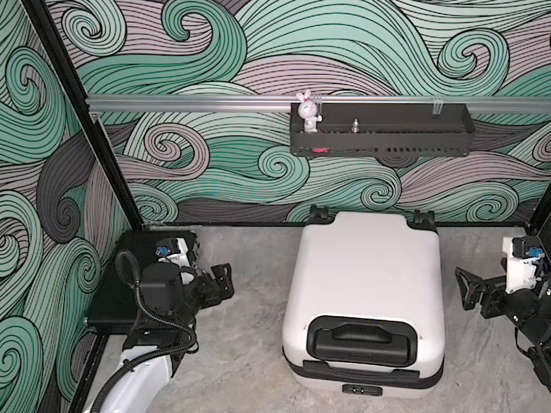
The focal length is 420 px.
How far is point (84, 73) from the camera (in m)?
0.934
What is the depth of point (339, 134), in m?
0.969
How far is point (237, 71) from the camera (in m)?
0.934
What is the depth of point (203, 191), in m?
1.153
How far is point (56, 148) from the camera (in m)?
0.902
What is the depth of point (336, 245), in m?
0.921
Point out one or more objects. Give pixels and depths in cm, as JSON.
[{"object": "white bunny figurine", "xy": [307, 109], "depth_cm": 89.4}]
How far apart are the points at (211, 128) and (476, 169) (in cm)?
70.3
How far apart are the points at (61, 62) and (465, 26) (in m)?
0.847
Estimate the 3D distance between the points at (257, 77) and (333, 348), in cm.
62.7
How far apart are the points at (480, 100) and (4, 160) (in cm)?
98.7
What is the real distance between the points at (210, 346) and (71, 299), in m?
0.333
